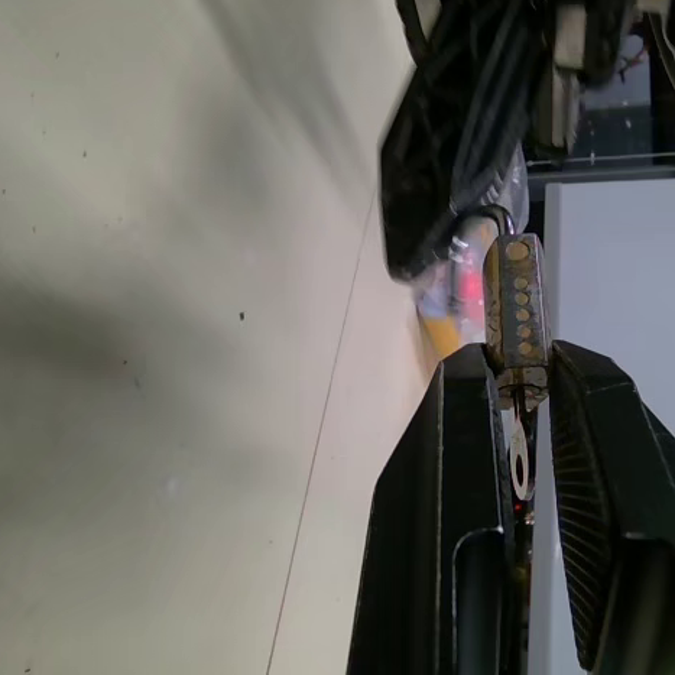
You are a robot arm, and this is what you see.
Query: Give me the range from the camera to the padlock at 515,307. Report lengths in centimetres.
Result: Around 10.1 centimetres.
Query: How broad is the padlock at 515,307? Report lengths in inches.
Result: Roughly 0.4 inches.
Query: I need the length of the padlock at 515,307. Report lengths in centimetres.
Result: About 3.5 centimetres.
